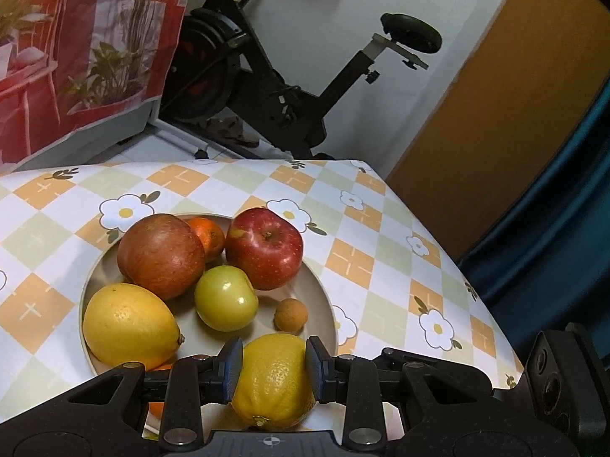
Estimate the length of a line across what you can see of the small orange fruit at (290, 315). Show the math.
True span ≈ 2.7 cm
Opposite edges: (275, 312), (307, 319)
Apparent span = √((307 − 275)² + (319 − 312)²) = 33 px
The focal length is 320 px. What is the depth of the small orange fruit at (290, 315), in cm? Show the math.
Depth = focal length × true span / apparent span = 320 × 2.7 / 33 = 26.2 cm
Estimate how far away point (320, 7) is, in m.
0.925
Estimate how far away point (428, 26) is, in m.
0.603
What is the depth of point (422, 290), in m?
0.360
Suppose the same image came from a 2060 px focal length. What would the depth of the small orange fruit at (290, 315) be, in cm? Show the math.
Depth = focal length × true span / apparent span = 2060 × 2.7 / 33 = 168.5 cm
